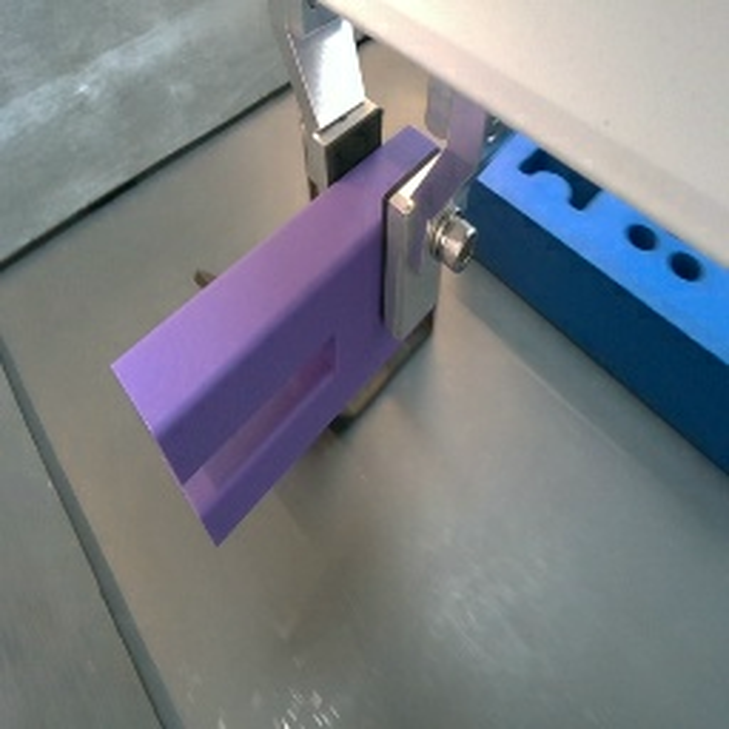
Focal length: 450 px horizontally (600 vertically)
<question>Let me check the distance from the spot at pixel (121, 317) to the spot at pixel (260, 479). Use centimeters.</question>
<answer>About 23.1 cm</answer>
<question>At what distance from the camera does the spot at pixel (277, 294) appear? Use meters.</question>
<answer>About 0.121 m</answer>
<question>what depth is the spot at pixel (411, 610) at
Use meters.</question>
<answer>About 0.224 m</answer>
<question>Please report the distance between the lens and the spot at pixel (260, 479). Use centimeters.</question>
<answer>About 14.8 cm</answer>
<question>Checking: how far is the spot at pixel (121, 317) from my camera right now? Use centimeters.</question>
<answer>About 32.4 cm</answer>
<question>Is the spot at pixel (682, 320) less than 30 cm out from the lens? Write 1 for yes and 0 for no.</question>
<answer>1</answer>
